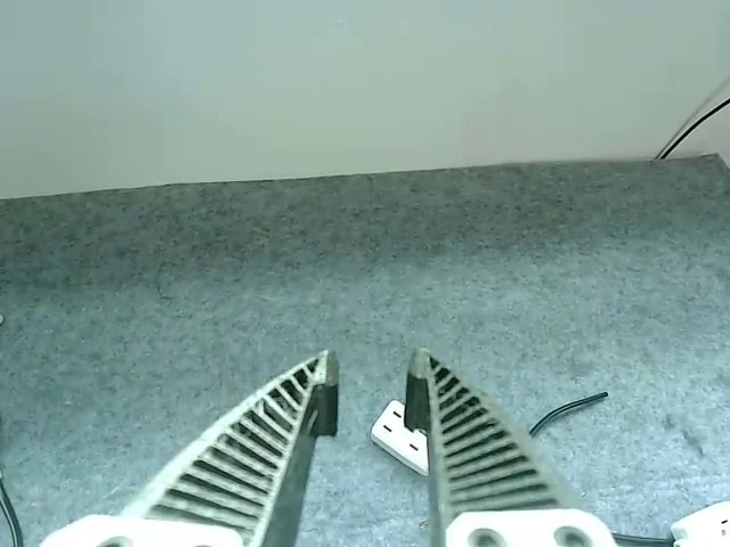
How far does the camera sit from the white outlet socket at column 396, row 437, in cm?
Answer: 35 cm.
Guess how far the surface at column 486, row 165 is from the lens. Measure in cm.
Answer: 51 cm.
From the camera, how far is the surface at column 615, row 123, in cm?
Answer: 49 cm.
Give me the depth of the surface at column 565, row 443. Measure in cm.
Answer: 38 cm.
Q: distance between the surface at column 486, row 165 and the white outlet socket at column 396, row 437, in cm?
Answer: 29 cm.
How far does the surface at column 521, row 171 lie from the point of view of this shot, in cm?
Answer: 51 cm.
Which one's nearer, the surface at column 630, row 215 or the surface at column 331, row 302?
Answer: The surface at column 331, row 302.
